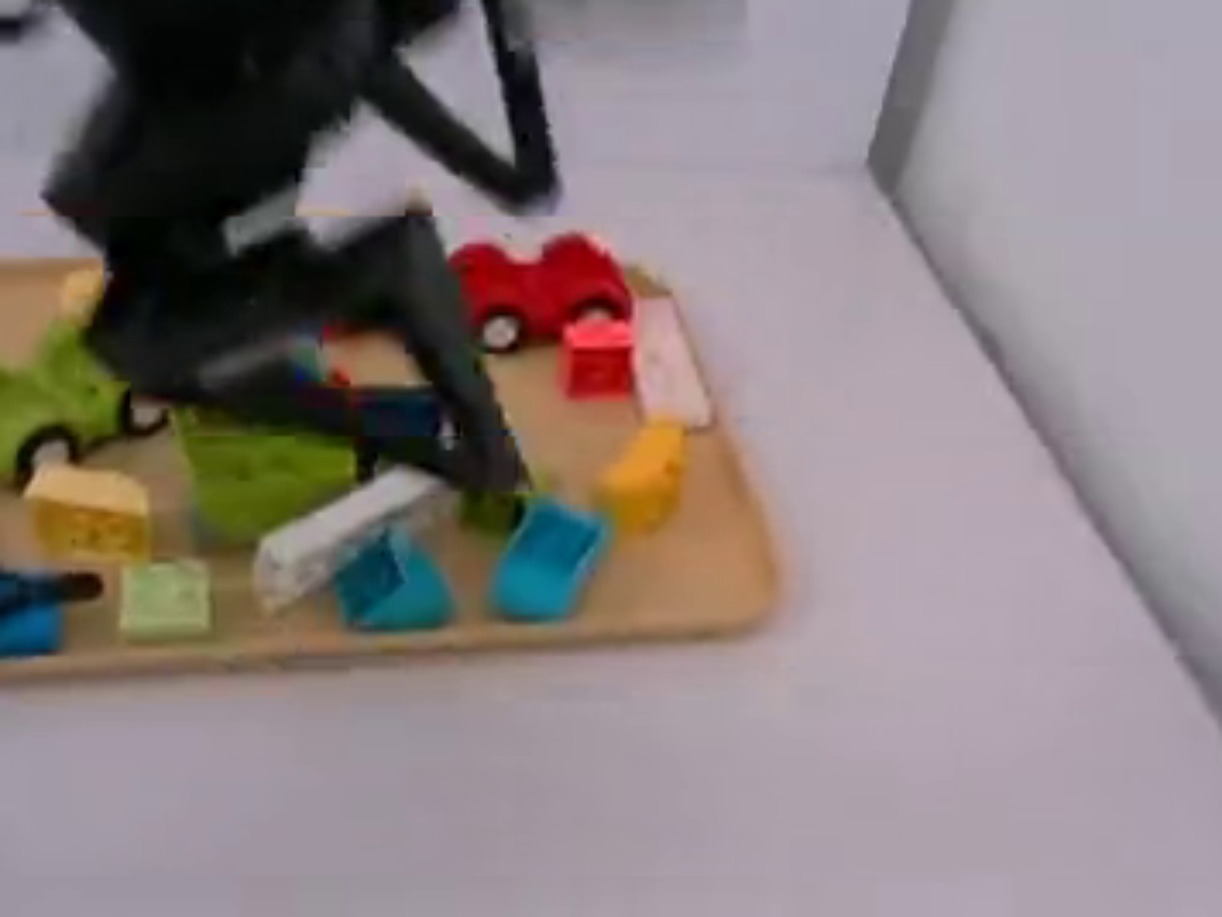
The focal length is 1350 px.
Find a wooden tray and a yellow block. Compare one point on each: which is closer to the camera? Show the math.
Wooden tray: at (698, 578), depth ≈ 58.9 cm
Yellow block: at (87, 513), depth ≈ 52.2 cm
Compare the depths: 52.2 < 58.9
Closer to the camera: yellow block
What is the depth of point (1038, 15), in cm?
74.1
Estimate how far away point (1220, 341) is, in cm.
61.2
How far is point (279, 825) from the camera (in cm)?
47.1
